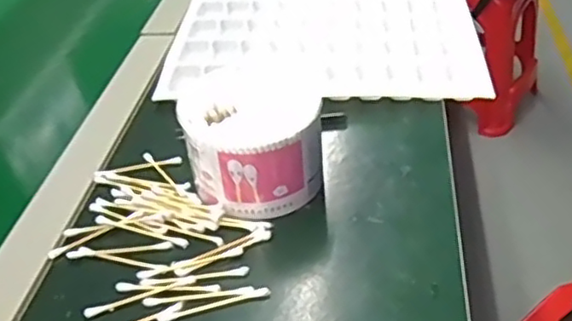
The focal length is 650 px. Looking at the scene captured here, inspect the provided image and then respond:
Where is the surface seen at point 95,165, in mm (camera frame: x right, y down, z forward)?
(-162, 5, 582)

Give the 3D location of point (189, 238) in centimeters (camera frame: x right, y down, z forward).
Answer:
(-7.2, 5.9, 49.9)

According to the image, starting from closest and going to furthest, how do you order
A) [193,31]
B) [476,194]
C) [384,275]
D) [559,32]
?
[384,275], [193,31], [476,194], [559,32]

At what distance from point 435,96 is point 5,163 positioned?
0.852 metres

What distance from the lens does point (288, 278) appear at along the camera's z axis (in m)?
0.460

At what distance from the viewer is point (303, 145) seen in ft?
1.606

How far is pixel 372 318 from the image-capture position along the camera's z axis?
0.425 meters

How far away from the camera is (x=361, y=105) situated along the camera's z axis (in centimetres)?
62.9

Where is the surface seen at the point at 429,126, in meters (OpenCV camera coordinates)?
(0.134, -0.032, 0.598)

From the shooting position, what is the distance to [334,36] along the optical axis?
2.360 feet

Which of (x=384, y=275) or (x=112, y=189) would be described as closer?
(x=384, y=275)

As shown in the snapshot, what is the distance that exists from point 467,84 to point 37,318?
42.9cm

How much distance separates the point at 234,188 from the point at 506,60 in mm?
1520

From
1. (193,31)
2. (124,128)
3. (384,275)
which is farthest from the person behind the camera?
(193,31)

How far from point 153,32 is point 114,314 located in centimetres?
42.1

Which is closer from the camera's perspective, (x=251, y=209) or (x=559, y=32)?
(x=251, y=209)

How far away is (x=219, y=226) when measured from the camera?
506mm

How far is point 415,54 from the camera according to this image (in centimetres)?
68.7

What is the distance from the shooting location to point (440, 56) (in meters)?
0.678

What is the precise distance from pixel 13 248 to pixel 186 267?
140 mm

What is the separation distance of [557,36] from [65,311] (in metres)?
2.175

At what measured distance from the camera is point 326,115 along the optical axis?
61.5cm

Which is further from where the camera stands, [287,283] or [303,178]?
[303,178]
